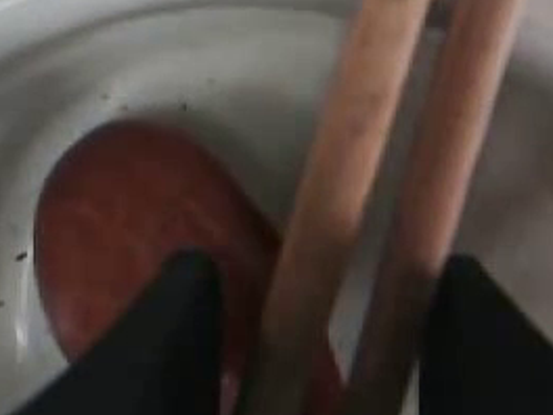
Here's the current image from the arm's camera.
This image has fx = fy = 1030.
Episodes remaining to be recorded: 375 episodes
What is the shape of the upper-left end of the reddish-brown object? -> It is smoothly rounded, like the end of an oval.
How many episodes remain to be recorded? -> 375 episodes
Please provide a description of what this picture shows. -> Two brown sticks and a smooth reddish-brown object are seen close up against a pale, dark-speckled surface, with blurred black gripper fingers in the foreground.
I want to know how far the point at (80,78) is from the camera. [m] Roughly is fine. -> 0.15 m
distance camera the point at (143,353)
[m] Roughly is fine. -> 0.10 m
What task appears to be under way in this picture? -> Handling wooden sticks with a gripper
depth from camera for the point at (126,198)
[m] Roughly is fine. -> 0.15 m
What distance is the spot at pixel (118,227) from the camera at in m? Roughly is fine. -> 0.15 m
